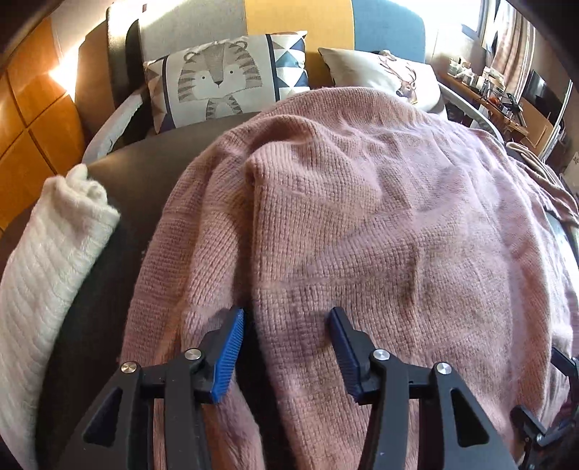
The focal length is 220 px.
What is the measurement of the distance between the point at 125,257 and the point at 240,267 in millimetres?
146

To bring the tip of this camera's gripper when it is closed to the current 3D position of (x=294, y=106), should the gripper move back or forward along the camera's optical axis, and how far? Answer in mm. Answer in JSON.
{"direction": "forward", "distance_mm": 56}

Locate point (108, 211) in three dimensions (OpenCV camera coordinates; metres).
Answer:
(-0.196, -0.045, 0.186)

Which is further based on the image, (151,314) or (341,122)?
(341,122)

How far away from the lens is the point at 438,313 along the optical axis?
11.7cm

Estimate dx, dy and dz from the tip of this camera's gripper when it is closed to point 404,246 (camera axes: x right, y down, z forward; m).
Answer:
(0.079, -0.038, 0.001)

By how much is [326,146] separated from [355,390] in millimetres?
147

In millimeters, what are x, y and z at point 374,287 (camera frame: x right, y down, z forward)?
(53, 21, 124)

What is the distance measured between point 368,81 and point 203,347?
858mm

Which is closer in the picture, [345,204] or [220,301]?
[220,301]

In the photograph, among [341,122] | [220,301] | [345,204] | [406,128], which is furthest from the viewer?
[406,128]

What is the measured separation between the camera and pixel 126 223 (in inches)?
7.85

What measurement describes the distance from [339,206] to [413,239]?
0.186ft

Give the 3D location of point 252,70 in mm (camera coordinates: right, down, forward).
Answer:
(-105, -581, 528)

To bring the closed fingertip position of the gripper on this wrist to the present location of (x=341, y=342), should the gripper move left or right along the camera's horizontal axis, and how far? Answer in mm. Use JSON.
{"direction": "right", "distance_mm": 24}

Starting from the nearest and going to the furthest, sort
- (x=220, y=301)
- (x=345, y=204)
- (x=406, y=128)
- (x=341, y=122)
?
(x=220, y=301) → (x=345, y=204) → (x=341, y=122) → (x=406, y=128)

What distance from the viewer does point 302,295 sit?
11.8cm

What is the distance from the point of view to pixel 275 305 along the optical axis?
114mm

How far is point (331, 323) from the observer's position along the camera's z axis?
106mm

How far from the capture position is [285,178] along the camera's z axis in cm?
12.6

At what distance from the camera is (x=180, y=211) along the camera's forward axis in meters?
0.145

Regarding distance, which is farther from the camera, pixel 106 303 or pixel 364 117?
pixel 364 117

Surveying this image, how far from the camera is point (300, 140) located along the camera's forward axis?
0.146m

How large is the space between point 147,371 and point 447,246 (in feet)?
0.649

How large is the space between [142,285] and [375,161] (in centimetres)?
21.7

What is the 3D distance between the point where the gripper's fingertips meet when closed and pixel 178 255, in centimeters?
7.7

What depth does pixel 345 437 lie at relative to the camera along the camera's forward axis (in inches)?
3.35
